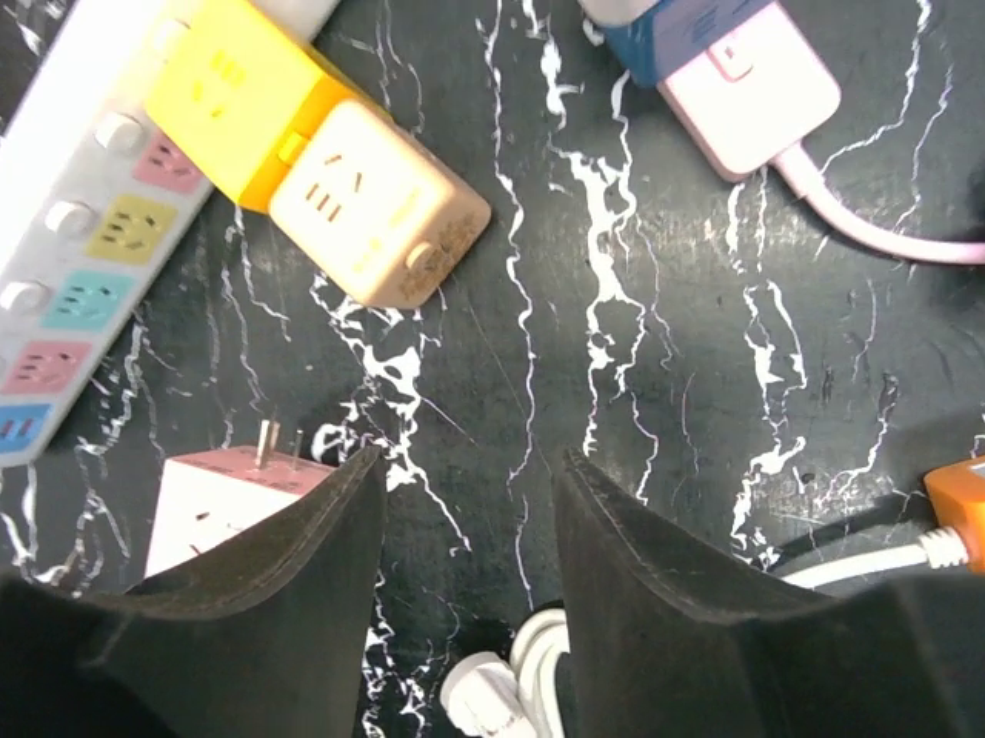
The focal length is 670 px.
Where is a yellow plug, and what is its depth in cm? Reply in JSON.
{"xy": [225, 96], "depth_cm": 24.4}
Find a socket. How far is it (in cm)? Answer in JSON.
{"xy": [22, 292], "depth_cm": 27.8}
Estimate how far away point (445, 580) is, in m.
0.312
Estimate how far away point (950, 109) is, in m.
0.241
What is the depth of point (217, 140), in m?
0.247
